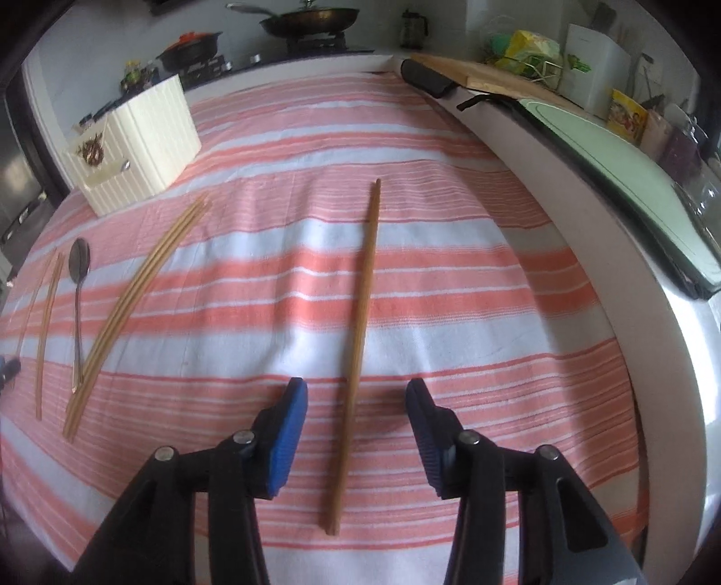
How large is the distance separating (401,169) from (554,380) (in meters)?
0.201

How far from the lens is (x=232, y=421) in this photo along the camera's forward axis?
0.380 feet

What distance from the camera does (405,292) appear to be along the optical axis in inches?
5.97

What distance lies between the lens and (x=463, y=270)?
0.514 ft

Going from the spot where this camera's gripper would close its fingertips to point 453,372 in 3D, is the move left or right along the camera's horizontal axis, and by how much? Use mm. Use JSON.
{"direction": "right", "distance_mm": 46}

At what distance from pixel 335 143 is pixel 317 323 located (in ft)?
0.692

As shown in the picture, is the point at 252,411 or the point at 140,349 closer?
the point at 252,411

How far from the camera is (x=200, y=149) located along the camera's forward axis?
0.946 feet

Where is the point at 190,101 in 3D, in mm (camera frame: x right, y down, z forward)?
(-422, -537, 455)

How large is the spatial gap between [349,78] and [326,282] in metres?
0.583

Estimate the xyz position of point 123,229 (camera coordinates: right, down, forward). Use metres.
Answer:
(-0.252, -0.088, 0.211)

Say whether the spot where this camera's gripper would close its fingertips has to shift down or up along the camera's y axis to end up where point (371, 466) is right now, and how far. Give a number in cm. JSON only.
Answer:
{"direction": "down", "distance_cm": 3.1}

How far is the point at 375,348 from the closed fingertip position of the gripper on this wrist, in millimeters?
21

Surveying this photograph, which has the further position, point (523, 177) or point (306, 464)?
point (523, 177)

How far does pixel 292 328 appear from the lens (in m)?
0.141

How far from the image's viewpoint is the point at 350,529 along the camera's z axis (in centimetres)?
9.0

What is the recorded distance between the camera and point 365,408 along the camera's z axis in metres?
0.120

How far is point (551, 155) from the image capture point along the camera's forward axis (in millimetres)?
142

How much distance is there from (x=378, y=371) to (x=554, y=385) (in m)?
0.094

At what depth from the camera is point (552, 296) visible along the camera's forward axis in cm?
14.3

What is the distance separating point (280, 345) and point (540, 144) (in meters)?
0.234

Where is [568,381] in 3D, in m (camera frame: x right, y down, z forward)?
(0.114, 0.038, 0.113)

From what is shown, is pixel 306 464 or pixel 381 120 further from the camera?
pixel 381 120

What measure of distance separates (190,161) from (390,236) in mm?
290

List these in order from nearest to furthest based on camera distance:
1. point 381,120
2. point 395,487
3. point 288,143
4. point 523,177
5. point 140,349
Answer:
point 395,487 → point 140,349 → point 523,177 → point 288,143 → point 381,120

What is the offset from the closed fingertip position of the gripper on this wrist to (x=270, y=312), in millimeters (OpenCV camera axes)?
(-48, -36, 18)

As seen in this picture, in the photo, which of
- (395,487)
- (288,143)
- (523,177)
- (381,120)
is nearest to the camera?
(395,487)
